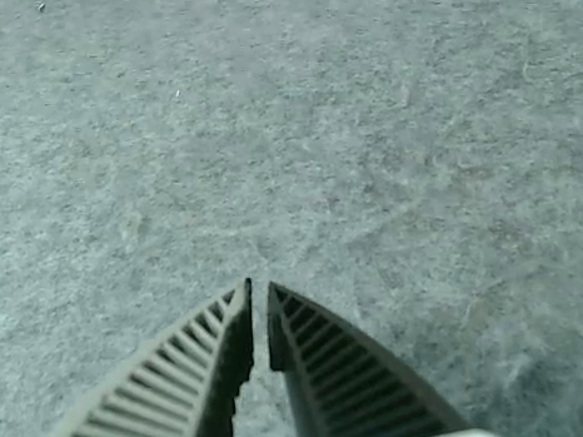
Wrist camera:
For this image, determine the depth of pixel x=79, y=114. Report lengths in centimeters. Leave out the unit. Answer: 30.1
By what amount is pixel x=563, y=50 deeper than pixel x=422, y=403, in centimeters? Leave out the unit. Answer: 16.1
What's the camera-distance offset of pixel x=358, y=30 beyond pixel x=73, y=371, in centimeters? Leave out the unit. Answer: 7.7
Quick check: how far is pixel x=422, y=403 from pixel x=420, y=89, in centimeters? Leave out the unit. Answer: 19.5
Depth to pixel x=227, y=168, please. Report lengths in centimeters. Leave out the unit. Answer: 25.9
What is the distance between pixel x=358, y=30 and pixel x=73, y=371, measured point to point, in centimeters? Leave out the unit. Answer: 20.8
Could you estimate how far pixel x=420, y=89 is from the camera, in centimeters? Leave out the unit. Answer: 25.7
